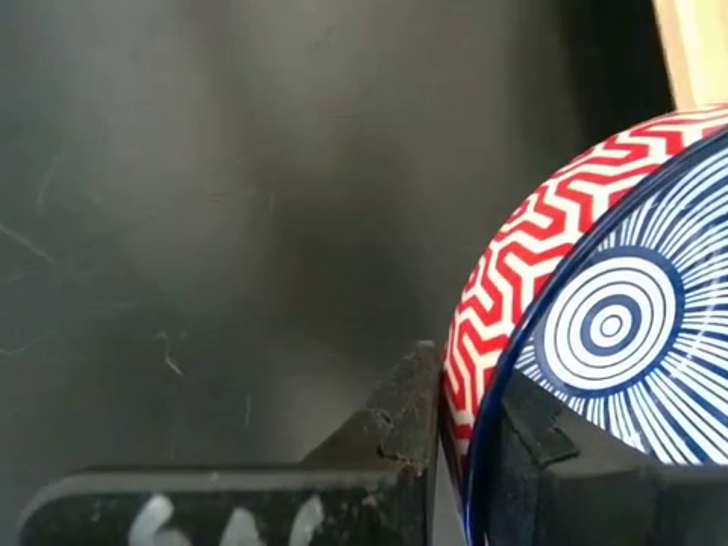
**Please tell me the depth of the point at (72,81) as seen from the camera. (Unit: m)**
The photo places the point at (72,81) at a depth of 0.196m.

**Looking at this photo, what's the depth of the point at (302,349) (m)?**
The photo places the point at (302,349) at a depth of 0.213m.

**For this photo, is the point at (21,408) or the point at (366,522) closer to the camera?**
Of the point at (21,408) and the point at (366,522), the one in front from the camera's view is the point at (366,522).

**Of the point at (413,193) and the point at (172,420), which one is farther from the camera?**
As for the point at (172,420) and the point at (413,193), the farther away is the point at (413,193).

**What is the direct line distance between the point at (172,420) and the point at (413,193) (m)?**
The distance of the point at (172,420) from the point at (413,193) is about 0.141m.

